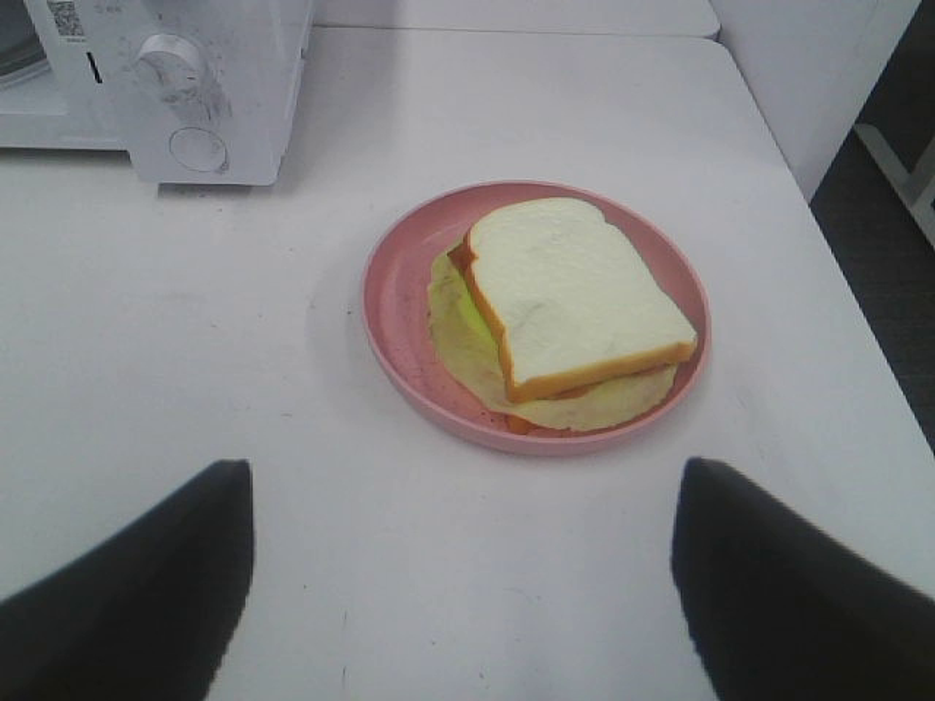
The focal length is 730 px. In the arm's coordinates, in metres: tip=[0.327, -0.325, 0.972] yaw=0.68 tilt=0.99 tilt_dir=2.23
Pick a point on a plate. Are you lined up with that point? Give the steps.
Plate: at (401, 314)
Where the gripper would land if it went straight down: below the image
Offset right in the image ≈ -0.024 m
Offset up in the image ≈ 0.225 m
Image right, in the arm's axes = (cos(yaw), sin(yaw)) = (cos(0.68), sin(0.68)) = (0.778, 0.629)
Image up, in the arm's axes = (-sin(yaw), cos(yaw)) = (-0.629, 0.778)
Move = offset right · image right + offset up · image up = -0.024 · (0.778, 0.629) + 0.225 · (-0.629, 0.778) = (-0.160, 0.160) m
Goal = tip + move = (0.327, -0.325) + (-0.160, 0.160) = (0.167, -0.165) m
Distance to move = √((-0.160)² + 0.160²) = 0.226 m
Lined up (within 0.02 m)? 0.226 ≥ 0.02, so no
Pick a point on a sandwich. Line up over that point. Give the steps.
Sandwich: at (569, 298)
Where the gripper would land if it went straight down: below the image
Offset right in the image ≈ 0.071 m
Offset up in the image ≈ 0.206 m
Image right, in the arm's axes = (cos(yaw), sin(yaw)) = (cos(0.68), sin(0.68)) = (0.778, 0.629)
Image up, in the arm's axes = (-sin(yaw), cos(yaw)) = (-0.629, 0.778)
Move = offset right · image right + offset up · image up = 0.071 · (0.778, 0.629) + 0.206 · (-0.629, 0.778) = (-0.074, 0.205) m
Goal = tip + move = (0.327, -0.325) + (-0.074, 0.205) = (0.253, -0.120) m
Distance to move = √((-0.074)² + 0.205²) = 0.218 m
Already lined up (within 0.02 m)? 0.218 ≥ 0.02, so no
